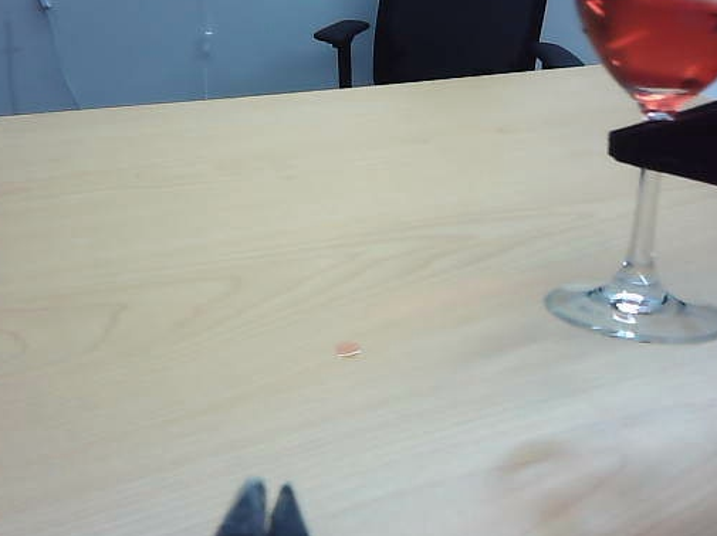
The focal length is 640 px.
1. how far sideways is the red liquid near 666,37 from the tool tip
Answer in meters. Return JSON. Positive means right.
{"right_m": 0.126}
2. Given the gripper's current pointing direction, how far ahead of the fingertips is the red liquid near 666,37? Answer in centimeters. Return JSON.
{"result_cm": 17.5}
